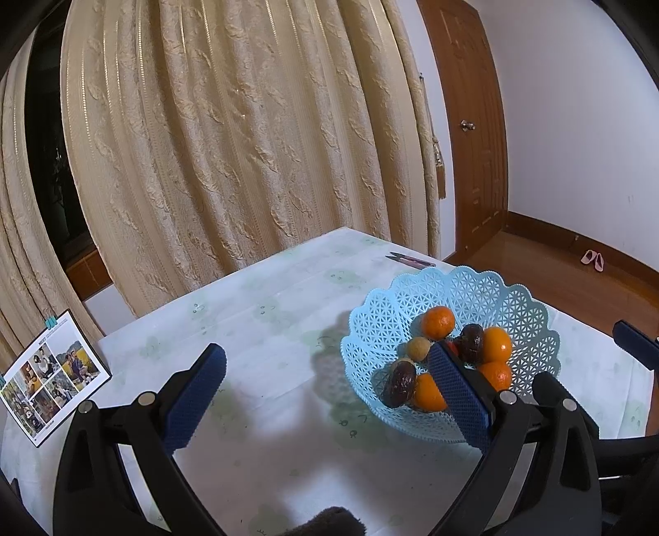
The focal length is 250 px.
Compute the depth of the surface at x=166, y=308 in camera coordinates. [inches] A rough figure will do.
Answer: In this image, the depth of the surface at x=166, y=308 is roughly 16 inches.
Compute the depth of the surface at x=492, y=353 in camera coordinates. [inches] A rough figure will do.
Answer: In this image, the depth of the surface at x=492, y=353 is roughly 8 inches.
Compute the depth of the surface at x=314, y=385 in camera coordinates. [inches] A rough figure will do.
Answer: In this image, the depth of the surface at x=314, y=385 is roughly 10 inches.
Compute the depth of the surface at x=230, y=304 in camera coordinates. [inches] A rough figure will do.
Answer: In this image, the depth of the surface at x=230, y=304 is roughly 17 inches.
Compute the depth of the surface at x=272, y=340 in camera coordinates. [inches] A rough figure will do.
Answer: In this image, the depth of the surface at x=272, y=340 is roughly 13 inches.
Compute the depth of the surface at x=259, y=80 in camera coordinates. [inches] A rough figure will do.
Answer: In this image, the depth of the surface at x=259, y=80 is roughly 23 inches.
